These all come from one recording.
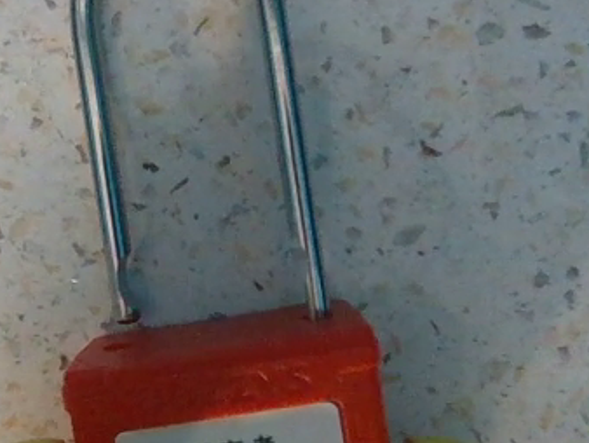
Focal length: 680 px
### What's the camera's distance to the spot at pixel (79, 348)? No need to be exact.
10 centimeters.

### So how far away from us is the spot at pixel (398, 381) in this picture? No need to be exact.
10 centimeters.

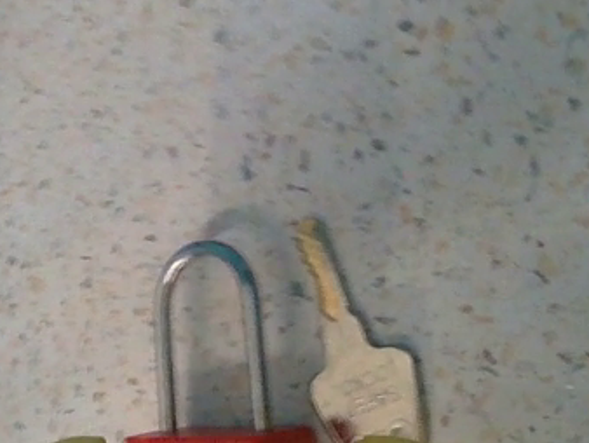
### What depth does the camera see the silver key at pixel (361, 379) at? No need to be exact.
14 centimeters.

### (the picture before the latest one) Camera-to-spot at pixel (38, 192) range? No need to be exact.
10 centimeters.

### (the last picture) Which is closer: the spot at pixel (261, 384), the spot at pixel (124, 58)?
The spot at pixel (261, 384).

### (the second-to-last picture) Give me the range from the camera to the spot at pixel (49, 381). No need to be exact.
10 centimeters.

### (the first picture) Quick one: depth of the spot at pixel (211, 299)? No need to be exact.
10 centimeters.

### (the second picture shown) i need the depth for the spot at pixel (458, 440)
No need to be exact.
13 centimeters.

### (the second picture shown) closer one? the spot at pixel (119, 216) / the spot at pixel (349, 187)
The spot at pixel (349, 187).

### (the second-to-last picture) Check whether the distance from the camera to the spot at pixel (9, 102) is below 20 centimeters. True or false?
True.

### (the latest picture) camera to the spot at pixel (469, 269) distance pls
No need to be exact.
13 centimeters.

